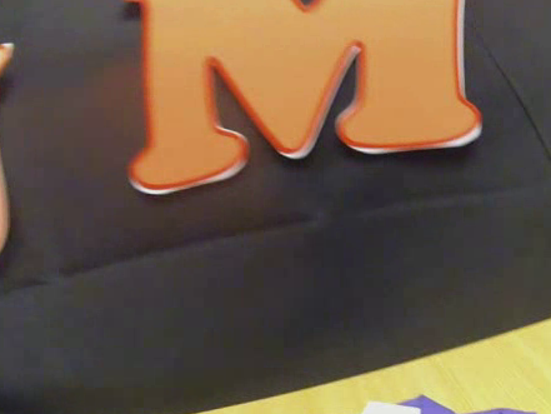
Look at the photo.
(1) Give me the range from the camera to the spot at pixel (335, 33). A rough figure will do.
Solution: 0.37 metres
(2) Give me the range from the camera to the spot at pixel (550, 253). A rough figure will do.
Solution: 0.49 metres
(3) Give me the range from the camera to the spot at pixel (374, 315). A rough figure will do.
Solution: 0.54 metres
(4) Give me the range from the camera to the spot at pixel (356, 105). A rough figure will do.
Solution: 0.40 metres
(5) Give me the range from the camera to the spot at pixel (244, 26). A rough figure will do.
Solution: 0.37 metres
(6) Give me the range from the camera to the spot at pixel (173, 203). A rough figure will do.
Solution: 0.46 metres
